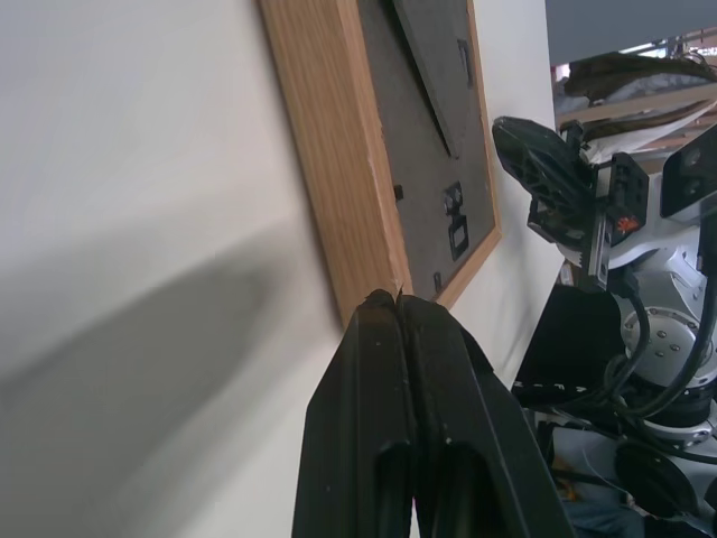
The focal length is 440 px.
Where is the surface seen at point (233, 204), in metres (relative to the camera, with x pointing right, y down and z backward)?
(-0.033, -0.018, -0.119)

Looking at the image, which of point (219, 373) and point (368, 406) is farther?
point (219, 373)

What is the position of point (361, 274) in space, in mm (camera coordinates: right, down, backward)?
(1, 0, -142)

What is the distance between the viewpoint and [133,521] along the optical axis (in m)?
0.096

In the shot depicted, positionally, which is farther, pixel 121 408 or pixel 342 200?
pixel 342 200

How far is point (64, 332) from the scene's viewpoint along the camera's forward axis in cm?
8.5

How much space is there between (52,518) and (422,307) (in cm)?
8.2

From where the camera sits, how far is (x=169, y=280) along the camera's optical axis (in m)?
0.103

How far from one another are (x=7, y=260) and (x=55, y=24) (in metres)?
0.046

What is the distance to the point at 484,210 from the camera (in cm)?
24.5

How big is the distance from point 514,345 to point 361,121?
0.295 meters

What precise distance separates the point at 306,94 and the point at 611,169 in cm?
19.0

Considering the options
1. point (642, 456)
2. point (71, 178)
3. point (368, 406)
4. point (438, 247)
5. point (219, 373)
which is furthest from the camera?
point (642, 456)

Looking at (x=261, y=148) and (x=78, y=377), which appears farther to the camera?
(x=261, y=148)

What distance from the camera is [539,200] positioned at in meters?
0.248

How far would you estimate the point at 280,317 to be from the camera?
0.439ft

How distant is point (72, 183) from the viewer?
0.282 feet

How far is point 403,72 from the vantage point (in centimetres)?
14.8

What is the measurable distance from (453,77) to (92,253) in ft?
0.509

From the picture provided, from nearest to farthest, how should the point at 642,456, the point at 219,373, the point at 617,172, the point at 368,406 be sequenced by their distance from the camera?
the point at 368,406 < the point at 219,373 < the point at 617,172 < the point at 642,456

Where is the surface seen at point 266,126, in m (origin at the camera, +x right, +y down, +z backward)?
(-0.027, -0.043, -0.130)

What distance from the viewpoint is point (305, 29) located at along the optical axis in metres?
0.119

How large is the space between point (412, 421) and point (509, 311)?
0.316 metres
